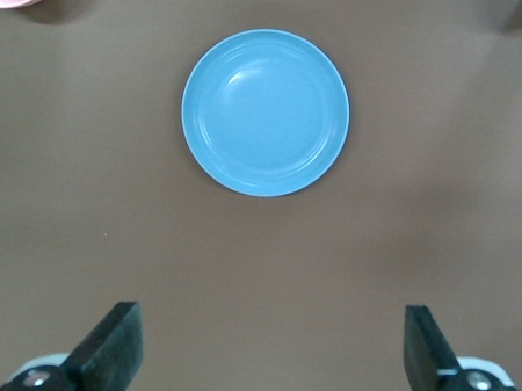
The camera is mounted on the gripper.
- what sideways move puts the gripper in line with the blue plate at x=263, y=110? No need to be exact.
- left 0.04 metres
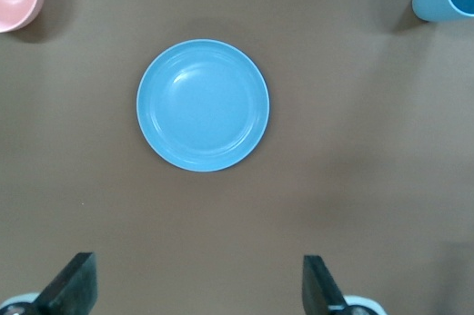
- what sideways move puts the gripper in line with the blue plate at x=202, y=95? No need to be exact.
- left 0.02 metres
